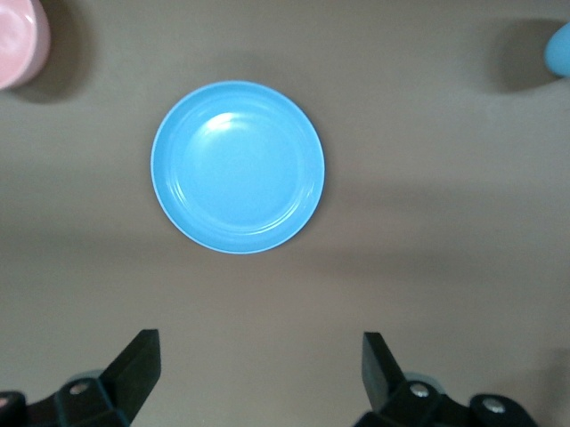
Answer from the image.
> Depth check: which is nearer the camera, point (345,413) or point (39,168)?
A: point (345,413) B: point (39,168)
B: point (39,168)
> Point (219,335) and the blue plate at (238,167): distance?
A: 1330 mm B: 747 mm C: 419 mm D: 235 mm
D: 235 mm
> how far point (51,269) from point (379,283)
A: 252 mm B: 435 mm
B: 435 mm
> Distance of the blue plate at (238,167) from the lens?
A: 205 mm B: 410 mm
B: 410 mm
